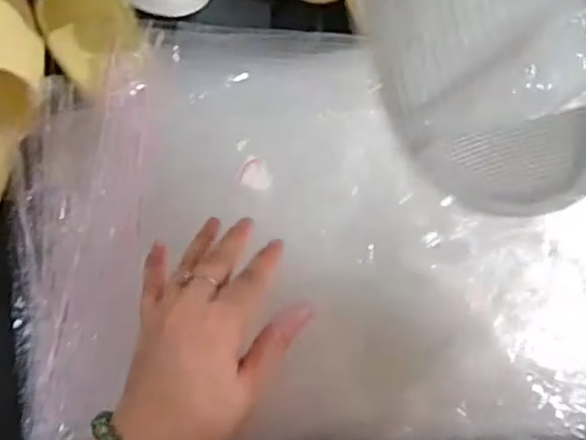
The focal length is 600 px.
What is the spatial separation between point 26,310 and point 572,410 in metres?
0.41

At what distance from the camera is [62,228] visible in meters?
0.51

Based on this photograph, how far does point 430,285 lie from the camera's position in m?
0.45

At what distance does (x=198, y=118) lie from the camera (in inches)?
20.66

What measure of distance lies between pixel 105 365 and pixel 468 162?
0.31 meters

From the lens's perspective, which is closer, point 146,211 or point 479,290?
point 479,290

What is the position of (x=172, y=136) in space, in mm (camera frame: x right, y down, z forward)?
(-98, -69, 520)

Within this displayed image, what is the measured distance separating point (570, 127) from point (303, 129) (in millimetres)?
261

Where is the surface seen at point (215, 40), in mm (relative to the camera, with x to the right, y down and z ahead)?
(-66, -159, 552)

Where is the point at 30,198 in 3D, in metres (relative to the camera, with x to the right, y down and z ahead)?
(-0.211, -0.017, 0.520)

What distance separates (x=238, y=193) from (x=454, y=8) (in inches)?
11.07

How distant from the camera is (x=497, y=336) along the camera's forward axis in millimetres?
426

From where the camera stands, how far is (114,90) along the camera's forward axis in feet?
1.75

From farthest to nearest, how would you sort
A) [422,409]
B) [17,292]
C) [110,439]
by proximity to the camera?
[17,292] > [422,409] > [110,439]

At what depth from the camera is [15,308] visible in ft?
1.60

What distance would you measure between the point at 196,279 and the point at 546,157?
216 millimetres

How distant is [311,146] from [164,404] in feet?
0.82

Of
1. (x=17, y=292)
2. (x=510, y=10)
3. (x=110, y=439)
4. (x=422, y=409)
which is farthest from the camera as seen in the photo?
(x=17, y=292)

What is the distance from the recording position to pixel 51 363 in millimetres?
447

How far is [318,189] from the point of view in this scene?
0.50 metres

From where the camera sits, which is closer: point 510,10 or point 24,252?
point 510,10

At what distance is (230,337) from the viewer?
352 millimetres

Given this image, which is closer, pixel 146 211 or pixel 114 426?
pixel 114 426
